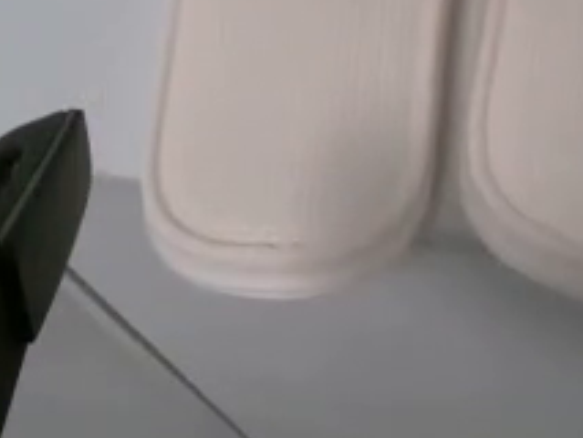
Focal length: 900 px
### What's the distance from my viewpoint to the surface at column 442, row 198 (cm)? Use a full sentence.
The surface at column 442, row 198 has a depth from the camera of 25.8 cm.

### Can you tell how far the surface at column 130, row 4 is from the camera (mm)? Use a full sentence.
The surface at column 130, row 4 sits 301 mm from the camera.

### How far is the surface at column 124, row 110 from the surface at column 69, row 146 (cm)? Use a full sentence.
A string stretched from the surface at column 124, row 110 to the surface at column 69, row 146 would measure 15.7 cm.

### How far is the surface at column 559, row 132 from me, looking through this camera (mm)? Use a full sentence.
Measured from the camera, the surface at column 559, row 132 is 244 mm away.

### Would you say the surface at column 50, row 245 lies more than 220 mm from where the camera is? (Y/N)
N.

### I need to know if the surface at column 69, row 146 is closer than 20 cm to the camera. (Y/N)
Y.

